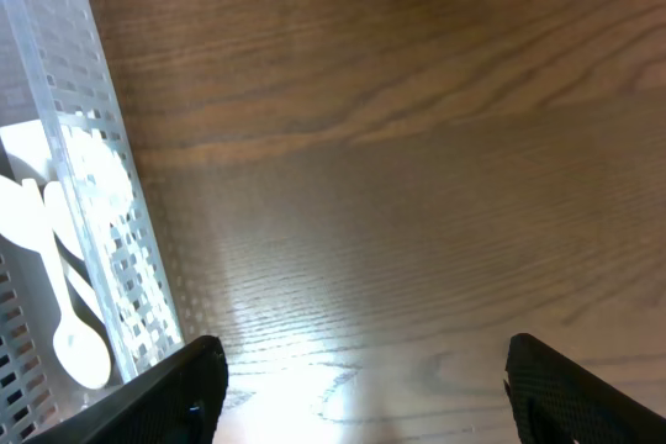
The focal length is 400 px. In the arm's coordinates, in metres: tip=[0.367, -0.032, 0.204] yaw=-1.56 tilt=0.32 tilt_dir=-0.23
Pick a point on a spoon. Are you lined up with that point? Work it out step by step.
Spoon: at (10, 204)
Spot straight below the gripper: (339, 231)
Offset right in the image ≈ -0.227 m
Offset up in the image ≈ 0.023 m
Image right, in the arm's axes = (cos(yaw), sin(yaw)) = (cos(-1.56), sin(-1.56)) = (0.011, -1.000)
Image up, in the arm's axes = (-sin(yaw), cos(yaw)) = (1.000, 0.011)
Move = offset right · image right + offset up · image up = -0.227 · (0.011, -1.000) + 0.023 · (1.000, 0.011) = (0.021, 0.227) m
Goal = tip + move = (0.367, -0.032) + (0.021, 0.227) = (0.388, 0.195) m
Distance to move = √(0.021² + 0.227²) = 0.228 m
Lined up (within 0.02 m)? 0.228 ≥ 0.02, so no
